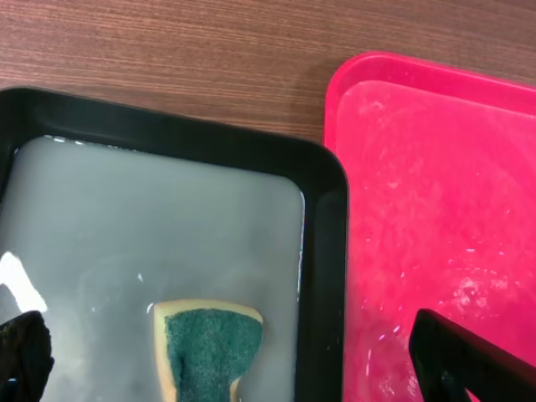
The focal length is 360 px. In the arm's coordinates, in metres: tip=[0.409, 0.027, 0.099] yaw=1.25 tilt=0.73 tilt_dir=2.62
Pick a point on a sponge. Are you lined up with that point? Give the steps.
Sponge: at (206, 346)
Where the gripper would land if it went straight down: (198, 315)
Error right in the image ≈ 0.005 m
Error up in the image ≈ -0.014 m
Image right, in the arm's axes = (cos(yaw), sin(yaw)) = (cos(1.25), sin(1.25)) = (0.315, 0.949)
Image up, in the arm's axes = (-sin(yaw), cos(yaw)) = (-0.949, 0.315)
Move = error right × image right + error up × image up = 0.005 × (0.315, 0.949) + (-0.014) × (-0.949, 0.315) = (0.015, 0.000) m
Goal = tip + move = (0.409, 0.027) + (0.015, 0.000) = (0.424, 0.027) m
Distance to move = √(0.015² + 0.000²) = 0.015 m
Lined up (within 0.02 m)? 0.015 < 0.02, so yes
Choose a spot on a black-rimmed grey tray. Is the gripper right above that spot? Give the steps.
Black-rimmed grey tray: at (152, 117)
Where the gripper would land if it went straight down: (198, 315)
Error right in the image ≈ -0.027 m
Error up in the image ≈ 0.093 m
Image right, in the arm's axes = (cos(yaw), sin(yaw)) = (cos(1.25), sin(1.25)) = (0.315, 0.949)
Image up, in the arm's axes = (-sin(yaw), cos(yaw)) = (-0.949, 0.315)
Move = error right × image right + error up × image up = -0.027 × (0.315, 0.949) + 0.093 × (-0.949, 0.315) = (-0.097, 0.004) m
Goal = tip + move = (0.409, 0.027) + (-0.097, 0.004) = (0.312, 0.031) m
Distance to move = √((-0.097)² + 0.004²) = 0.097 m
Lined up (within 0.02 m)? 0.097 ≥ 0.02, so no
